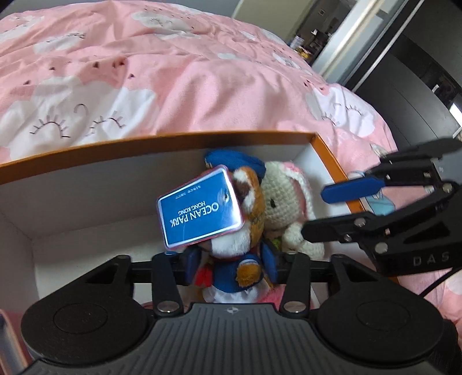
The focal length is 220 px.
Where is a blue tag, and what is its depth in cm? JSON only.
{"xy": [202, 210], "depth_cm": 12.6}
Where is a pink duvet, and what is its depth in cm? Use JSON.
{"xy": [93, 72], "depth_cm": 23.5}
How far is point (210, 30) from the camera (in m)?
0.666
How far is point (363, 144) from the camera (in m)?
0.281
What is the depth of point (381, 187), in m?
0.145
